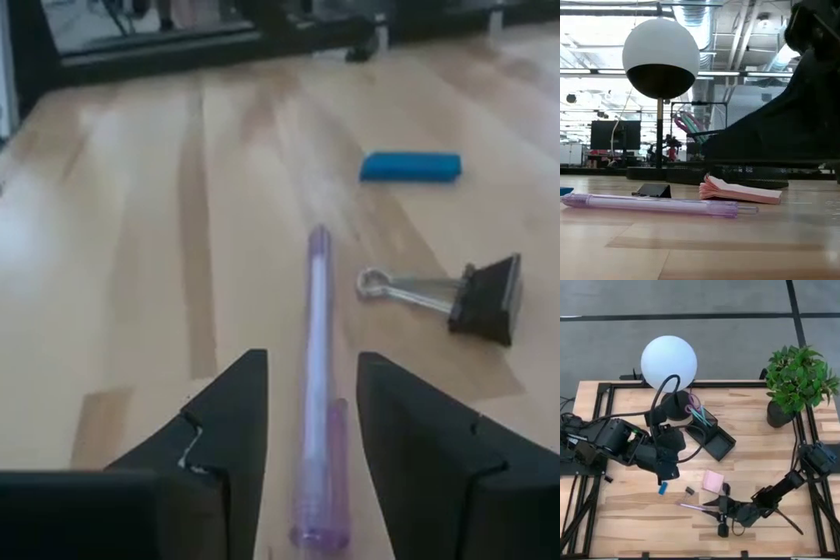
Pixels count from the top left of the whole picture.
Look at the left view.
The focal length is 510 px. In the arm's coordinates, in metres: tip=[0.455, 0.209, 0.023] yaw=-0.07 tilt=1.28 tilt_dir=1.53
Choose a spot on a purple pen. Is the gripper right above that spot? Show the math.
Purple pen: pixel (317, 387)
Going straight down, the gripper lands at: (318, 464)
Offset right in the picture ≈ 0.002 m
Offset up in the picture ≈ 0.026 m
Picture right, in the arm's axes = (cos(yaw), sin(yaw)) = (cos(-0.07), sin(-0.07)) = (0.998, -0.070)
Picture up, in the arm's axes = (-sin(yaw), cos(yaw)) = (0.070, 0.998)
Move = offset right × picture right + offset up × picture up = 0.002 × (0.998, -0.070) + 0.026 × (0.070, 0.998) = (0.004, 0.026) m
Target = tip + move = (0.455, 0.209) + (0.004, 0.026) = (0.459, 0.235) m
Distance to move = √(0.004² + 0.026²) = 0.026 m
Lined up (within 0.02 m)? 0.026 ≥ 0.02, so no
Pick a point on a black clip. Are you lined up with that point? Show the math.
Black clip: pixel (462, 295)
Going straight down, the gripper lands at: (318, 464)
Offset right in the picture ≈ 0.055 m
Offset up in the picture ≈ 0.061 m
Picture right, in the arm's axes = (cos(yaw), sin(yaw)) = (cos(-0.07), sin(-0.07)) = (0.998, -0.070)
Picture up, in the arm's axes = (-sin(yaw), cos(yaw)) = (0.070, 0.998)
Move = offset right × picture right + offset up × picture up = 0.055 × (0.998, -0.070) + 0.061 × (0.070, 0.998) = (0.059, 0.057) m
Target = tip + move = (0.455, 0.209) + (0.059, 0.057) = (0.514, 0.266) m
Distance to move = √(0.059² + 0.057²) = 0.082 m
Lined up (within 0.02 m)? 0.082 ≥ 0.02, so no
